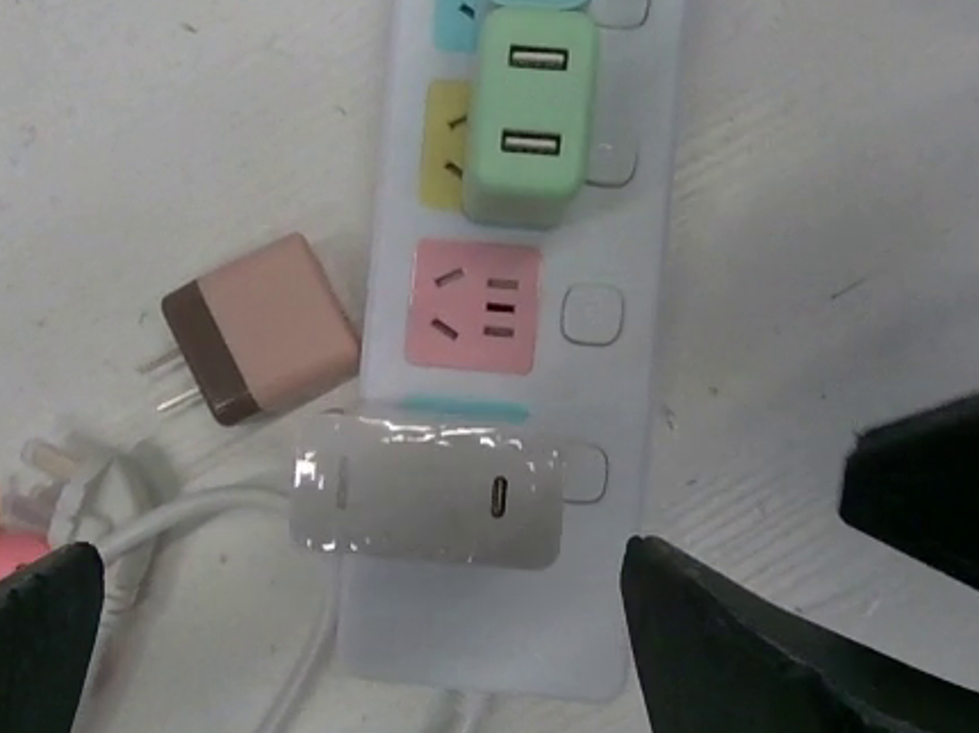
Q: If motion from the loose brown adapter at [256, 326]'s position to the white charger plug's position continued one more equal step, would it end up to the left or right of the white charger plug?
A: Right.
Q: Which side of the white charger plug, right or left in the image, would need padding to protect it from a sideways knock against the loose brown adapter at [256, 326]?
A: Left.
Q: If this photo were flipped upside down, would the white charger plug appear below the loose brown adapter at [256, 326]?
A: No.
